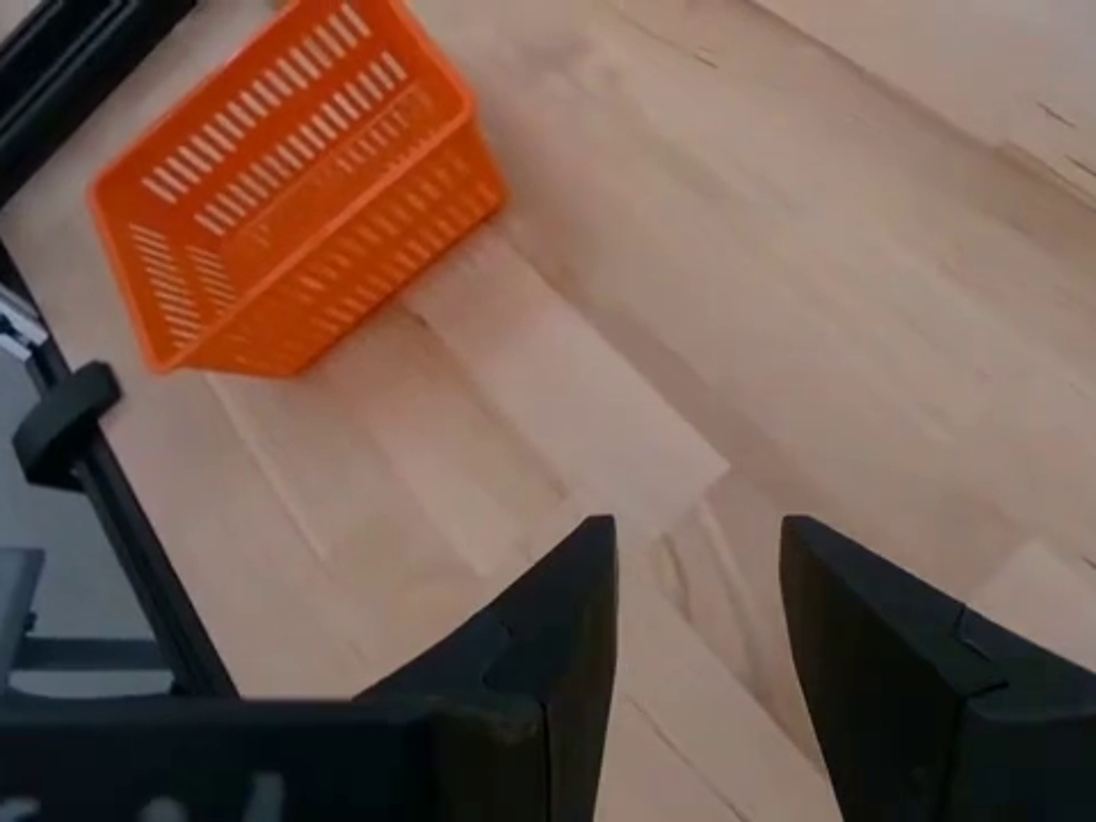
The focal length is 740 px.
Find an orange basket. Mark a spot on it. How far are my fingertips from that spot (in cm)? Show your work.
Where the fingertips would meet: pixel (710, 540), depth ≈ 10.9 cm
Orange basket: pixel (311, 179), depth ≈ 34.3 cm
Forward = object depth - fingertip depth = 34.3 - 10.9 = 23.4 cm
Right of the fingertips ≈ -16.3 cm
Down from the fingertips ≈ -12.8 cm
Distance = √(forward² + right² + down²) = √(23.4² + (-16.3)² + (-12.8)²) = 31.3 cm
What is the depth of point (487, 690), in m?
0.060
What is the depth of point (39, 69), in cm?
40.4
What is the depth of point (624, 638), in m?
0.241
